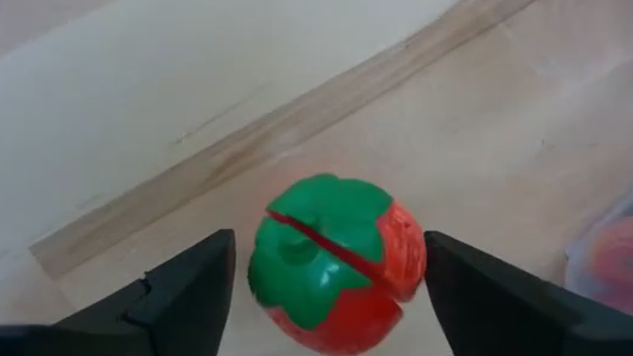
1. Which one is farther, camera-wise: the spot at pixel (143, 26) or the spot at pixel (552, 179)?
the spot at pixel (552, 179)
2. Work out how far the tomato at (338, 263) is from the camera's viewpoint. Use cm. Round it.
8 centimetres
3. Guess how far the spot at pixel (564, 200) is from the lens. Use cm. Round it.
15 centimetres
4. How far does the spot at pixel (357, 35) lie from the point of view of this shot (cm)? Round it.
12 centimetres
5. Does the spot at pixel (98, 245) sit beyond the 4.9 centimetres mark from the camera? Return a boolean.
true
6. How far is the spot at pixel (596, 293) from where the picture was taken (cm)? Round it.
15 centimetres
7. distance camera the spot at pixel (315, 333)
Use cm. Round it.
9 centimetres
